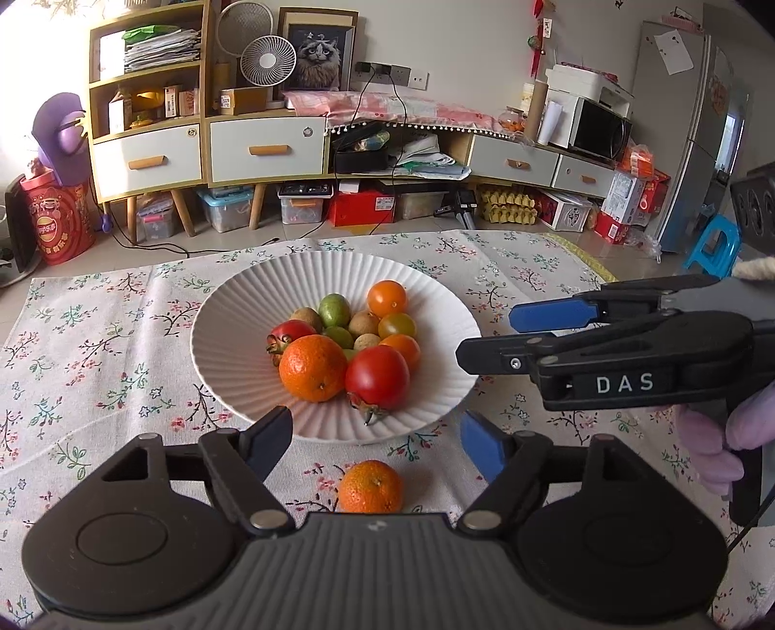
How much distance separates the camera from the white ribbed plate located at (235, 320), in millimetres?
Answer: 263 mm
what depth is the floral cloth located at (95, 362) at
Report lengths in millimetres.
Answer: 240 mm
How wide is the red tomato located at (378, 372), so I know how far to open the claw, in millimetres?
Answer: 39 mm
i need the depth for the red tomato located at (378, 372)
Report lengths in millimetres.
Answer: 202 mm
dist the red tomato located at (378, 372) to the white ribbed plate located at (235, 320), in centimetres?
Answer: 12.9 cm
